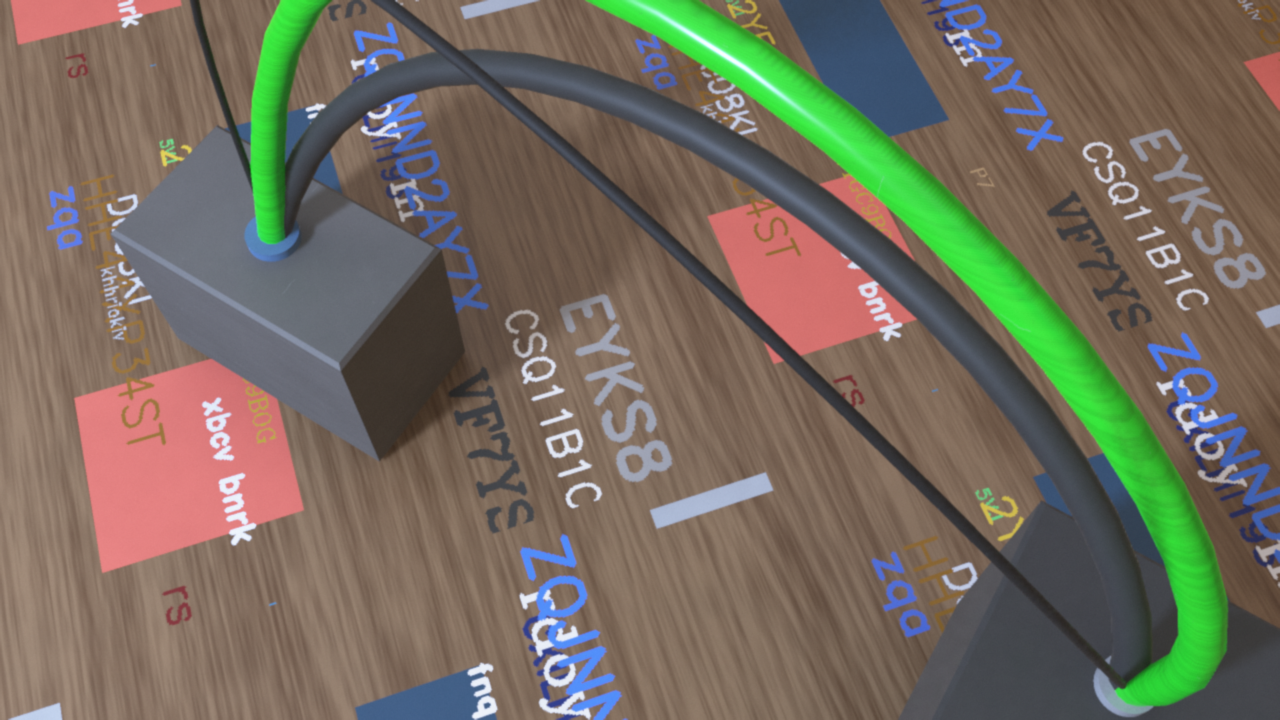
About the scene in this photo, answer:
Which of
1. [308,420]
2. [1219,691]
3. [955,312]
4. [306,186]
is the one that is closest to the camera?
[955,312]

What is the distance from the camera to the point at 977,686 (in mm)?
425

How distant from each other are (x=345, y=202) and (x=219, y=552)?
6.83 inches

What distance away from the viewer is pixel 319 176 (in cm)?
68.0

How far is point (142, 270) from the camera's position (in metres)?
0.565

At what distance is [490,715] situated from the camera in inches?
21.56

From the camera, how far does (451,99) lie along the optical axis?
0.706 metres

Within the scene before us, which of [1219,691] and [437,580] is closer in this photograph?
[1219,691]

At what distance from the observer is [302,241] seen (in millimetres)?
543

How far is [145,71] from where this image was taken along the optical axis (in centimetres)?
71.2

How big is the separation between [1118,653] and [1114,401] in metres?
0.127

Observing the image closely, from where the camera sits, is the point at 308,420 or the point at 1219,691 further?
the point at 308,420

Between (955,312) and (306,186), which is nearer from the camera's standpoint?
(955,312)

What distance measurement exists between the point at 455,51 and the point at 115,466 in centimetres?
42.3

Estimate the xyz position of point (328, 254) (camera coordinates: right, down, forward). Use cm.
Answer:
(-13.4, -4.5, 54.0)

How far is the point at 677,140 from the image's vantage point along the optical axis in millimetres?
394

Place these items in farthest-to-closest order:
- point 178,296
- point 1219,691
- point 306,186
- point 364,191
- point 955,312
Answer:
1. point 364,191
2. point 178,296
3. point 306,186
4. point 1219,691
5. point 955,312

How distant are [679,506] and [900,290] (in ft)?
0.809

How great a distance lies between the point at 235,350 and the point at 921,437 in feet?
1.084

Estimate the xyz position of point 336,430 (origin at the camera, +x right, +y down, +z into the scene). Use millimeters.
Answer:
(-145, 34, 599)

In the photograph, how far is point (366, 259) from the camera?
1.770ft

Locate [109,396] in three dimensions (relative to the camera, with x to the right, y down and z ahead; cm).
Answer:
(-26.1, 1.8, 61.7)

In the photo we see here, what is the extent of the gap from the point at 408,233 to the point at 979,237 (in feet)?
0.983
